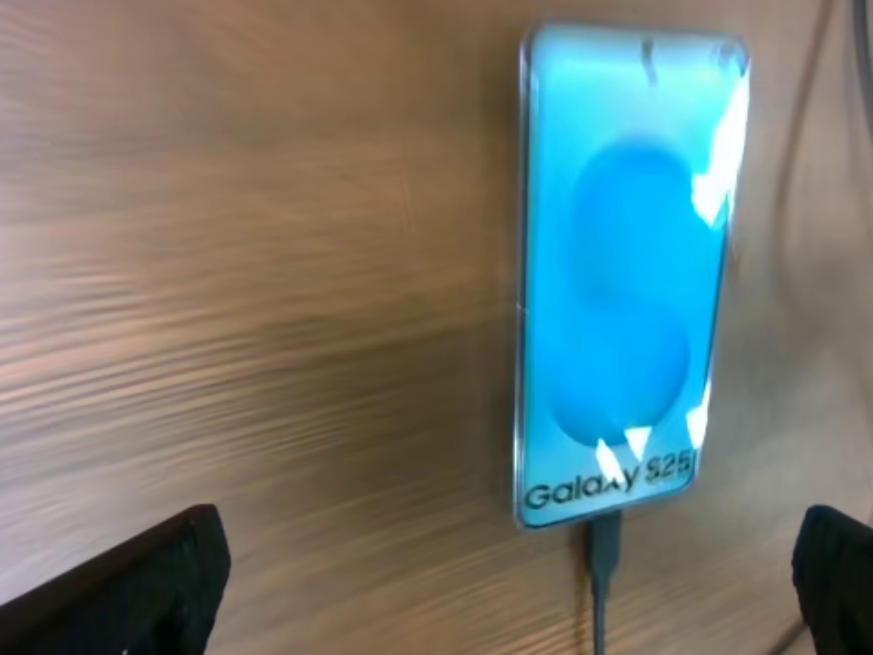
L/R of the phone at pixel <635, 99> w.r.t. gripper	Right
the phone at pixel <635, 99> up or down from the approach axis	Up
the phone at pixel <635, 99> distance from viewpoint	156 millimeters
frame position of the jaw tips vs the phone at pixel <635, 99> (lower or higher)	Lower
